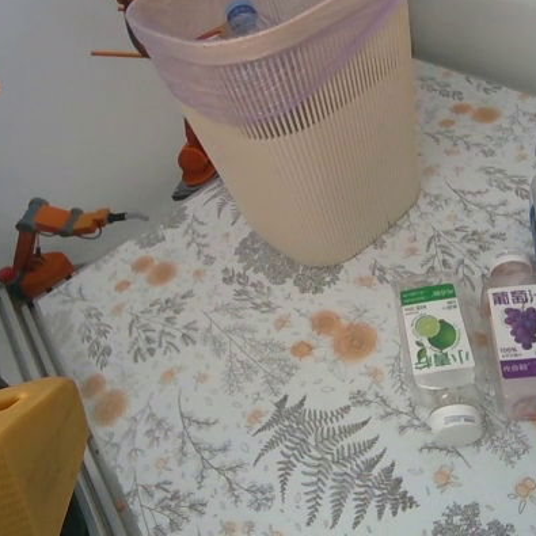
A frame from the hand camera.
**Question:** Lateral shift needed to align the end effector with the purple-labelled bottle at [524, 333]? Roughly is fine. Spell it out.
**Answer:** seven inches right

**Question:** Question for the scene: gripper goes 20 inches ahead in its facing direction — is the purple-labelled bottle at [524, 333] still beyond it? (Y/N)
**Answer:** N

